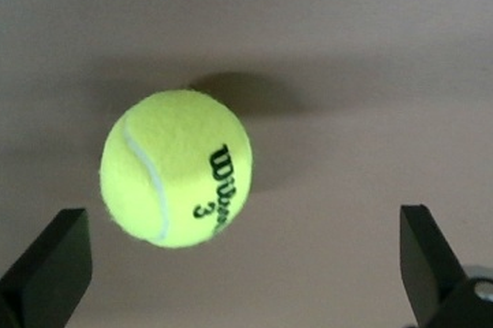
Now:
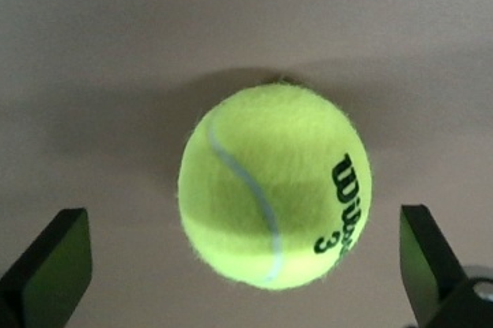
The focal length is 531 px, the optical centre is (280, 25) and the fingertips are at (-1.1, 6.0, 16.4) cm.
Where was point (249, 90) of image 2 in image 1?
[163, 93]
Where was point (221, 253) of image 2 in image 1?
[127, 217]
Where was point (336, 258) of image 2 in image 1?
[215, 224]
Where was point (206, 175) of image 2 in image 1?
[116, 158]
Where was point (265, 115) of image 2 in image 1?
[164, 113]
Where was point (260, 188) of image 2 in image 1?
[153, 168]
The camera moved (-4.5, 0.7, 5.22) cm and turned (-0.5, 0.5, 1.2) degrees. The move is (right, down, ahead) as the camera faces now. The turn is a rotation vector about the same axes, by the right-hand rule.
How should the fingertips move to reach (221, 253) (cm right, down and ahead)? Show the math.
Match in image 1: (127, 217)
Lens distortion: small
With the camera's turn undone = (127, 217) rotated by (0.5, -0.5, -1.2) degrees = (126, 215)
Disparity in x = 126 − 221 = -95 px
Pixels from centre = 126 − 280 = -154 px
Depth = (focal length × move right − pixels from centre × move ahead) / disparity = (531 × (-4.5) − (-154) × 5.22) / (-95) = (-2389.5 − (-803.88)) / (-95) = -1585.62 / (-95) = 16.7 cm
Right of the camera = (x − centre x) × depth / focal length = (221 − 280) × 16.7 / 531 = -1.9 cm
Down from the camera = (y − centre y) × depth / focal length = (253 − 25) × 16.7 / 531 = 7.2 cm
From the fingertips = (right, down, depth) − fingertips = (-1.9, 7.2, 16.7) − (-1.1, 6.0, 16.4) = (-0.8, 1.2, 0.3) cm
Between the fingers? maybe
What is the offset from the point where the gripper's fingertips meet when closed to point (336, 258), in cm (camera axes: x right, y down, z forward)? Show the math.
Match in image 1: (215, 224)
Lens distortion: small
With the camera's turn undone = (215, 224) rotated by (0.5, -0.5, -1.2) degrees = (215, 220)
Disparity in x = 215 − 336 = -121 px
Pixels from centre = 215 − 280 = -65 px
Depth = (focal length × move right − pixels from centre × move ahead) / disparity = (531 × (-4.5) − (-65) × 5.22) / (-121) = (-2389.5 − (-339.3)) / (-121) = -2050.2 / (-121) = 16.9 cm
Right of the camera = (x − centre x) × depth / focal length = (336 − 280) × 16.9 / 531 = 1.8 cm
Down from the camera = (y − centre y) × depth / focal length = (258 − 25) × 16.9 / 531 = 7.4 cm
From the fingertips = (right, down, depth) − fingertips = (1.8, 7.4, 16.9) − (-1.1, 6.0, 16.4) = (2.9, 1.4, 0.5) cm
Between the fingers? maybe
